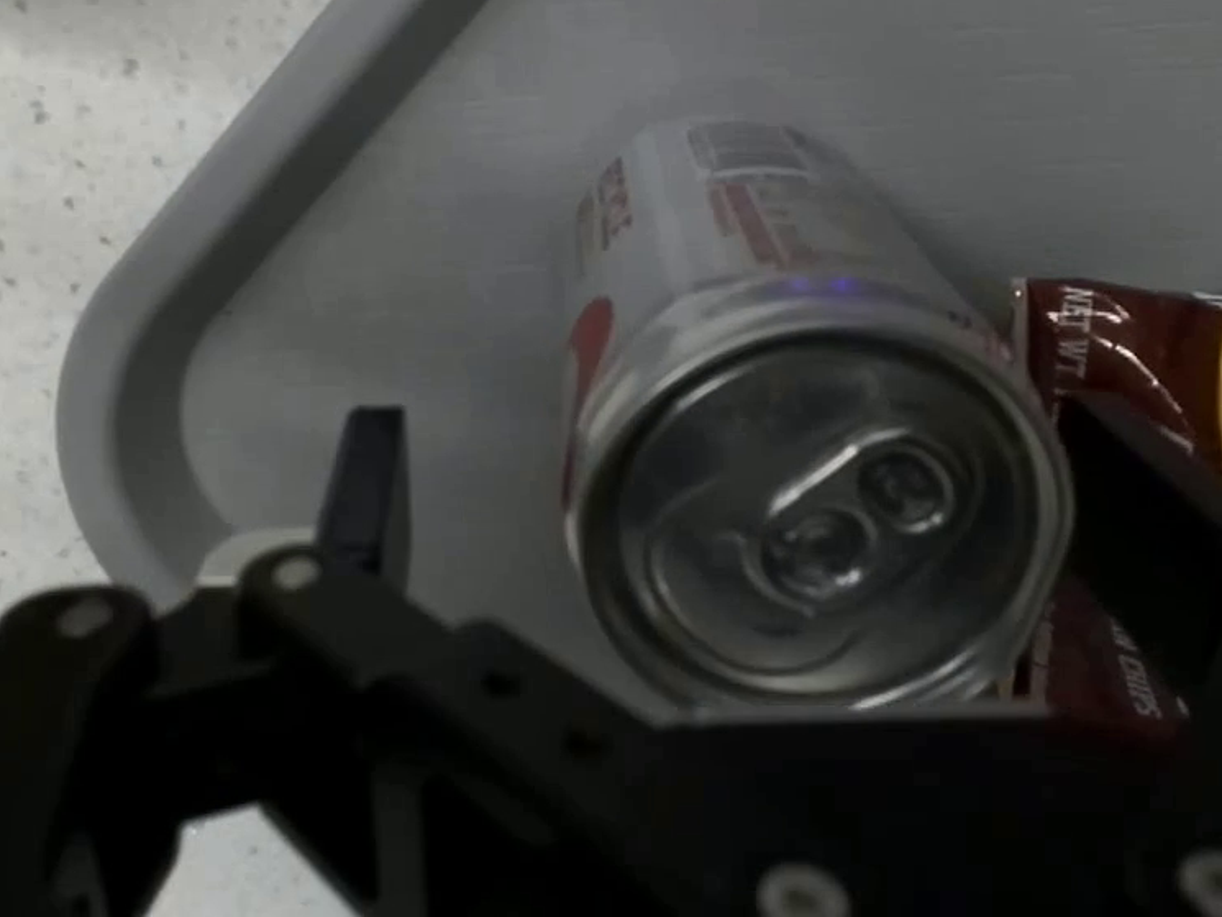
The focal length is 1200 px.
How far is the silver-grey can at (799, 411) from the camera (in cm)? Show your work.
True size ≈ 5.2 cm
Edges: (567, 409), (1044, 414)
Size in pixels = √((1044 − 567)² + (414 − 409)²) = 477 px
Depth = focal length × true size ÷ size in pixels = 1200 × 5.2 ÷ 477 = 13.1 cm
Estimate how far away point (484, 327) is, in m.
0.238
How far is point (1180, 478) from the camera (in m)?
0.133
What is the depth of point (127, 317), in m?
0.223
